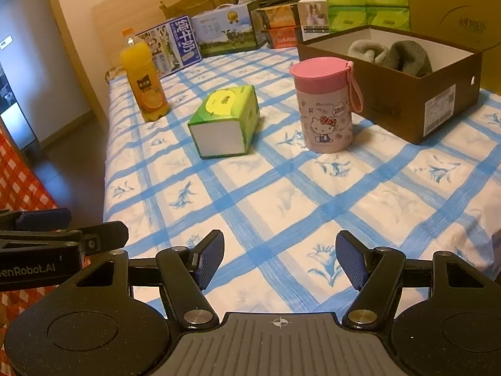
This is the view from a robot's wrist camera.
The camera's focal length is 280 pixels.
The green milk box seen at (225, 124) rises 8.4 cm from the tabletop.
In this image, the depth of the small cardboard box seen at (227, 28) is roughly 106.5 cm.
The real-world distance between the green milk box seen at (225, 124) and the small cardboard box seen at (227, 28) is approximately 79.5 cm.
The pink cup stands 13.4 cm high.
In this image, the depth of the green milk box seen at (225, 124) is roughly 46.8 cm.
